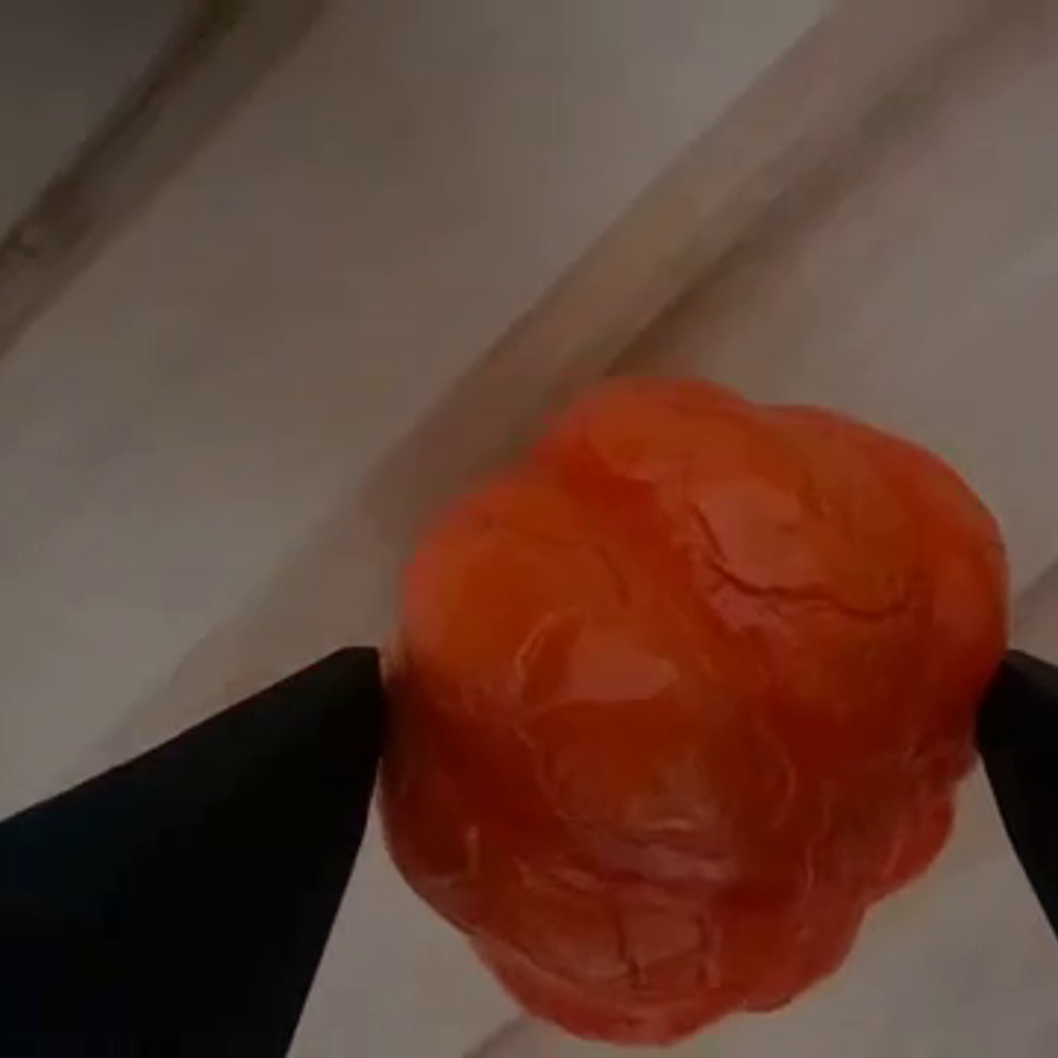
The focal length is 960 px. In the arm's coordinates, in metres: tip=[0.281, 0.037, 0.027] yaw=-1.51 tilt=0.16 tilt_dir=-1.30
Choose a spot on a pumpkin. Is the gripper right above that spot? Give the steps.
Pumpkin: at (692, 739)
Going straight down, the gripper lands at: (697, 704)
Offset right in the picture ≈ -0.006 m
Offset up in the picture ≈ 0.008 m (measured in the arm's xy plane; from this camera angle, the point appears below the landing spot)
Picture right, in the arm's axes = (cos(yaw), sin(yaw)) = (cos(-1.51), sin(-1.51)) = (0.061, -0.998)
Picture up, in the arm's axes = (-sin(yaw), cos(yaw)) = (0.998, 0.061)
Move = offset right × picture right + offset up × picture up = -0.006 × (0.061, -0.998) + 0.008 × (0.998, 0.061) = (0.008, 0.006) m
Target = tip + move = (0.281, 0.037) + (0.008, 0.006) = (0.289, 0.043) m
Distance to move = √(0.008² + 0.006²) = 0.010 m
Lined up (within 0.02 m)? 0.010 < 0.02, so yes
